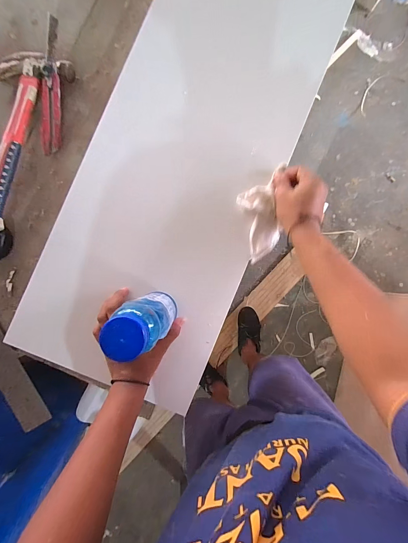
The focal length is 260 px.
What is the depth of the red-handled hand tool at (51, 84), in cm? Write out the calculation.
Opposite edges: (49, 13), (51, 154)
Real size across the line of sight ≈ 25.4 cm
Size in pixels = √((51 − 49)² + (154 − 13)²) = 141 px
Distance from the camera = focal length × real size ÷ size in pixels = 260 × 25.4 ÷ 141 = 46.8 cm
